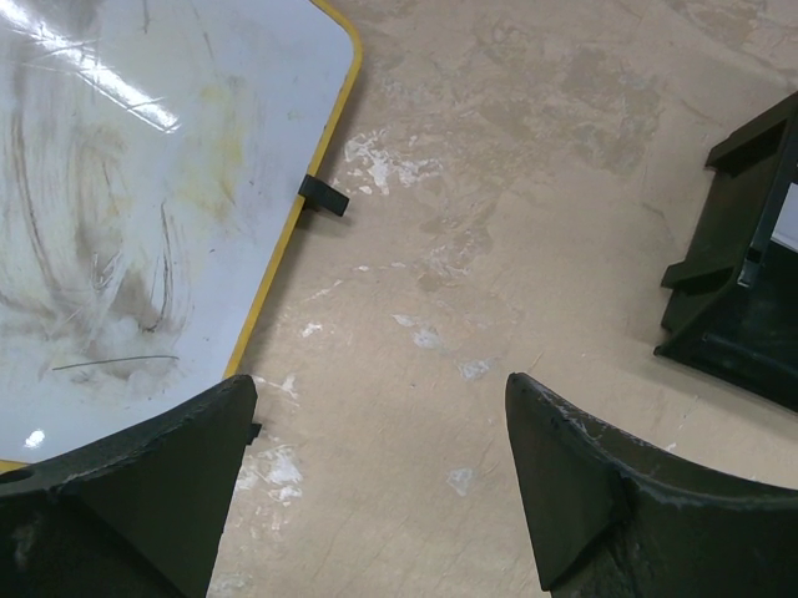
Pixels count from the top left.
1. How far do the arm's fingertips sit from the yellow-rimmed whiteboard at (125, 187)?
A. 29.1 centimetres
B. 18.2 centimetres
B.
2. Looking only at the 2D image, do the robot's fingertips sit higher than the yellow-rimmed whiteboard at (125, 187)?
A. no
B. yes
A.
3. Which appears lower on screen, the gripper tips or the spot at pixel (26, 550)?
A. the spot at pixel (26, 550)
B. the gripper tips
A.
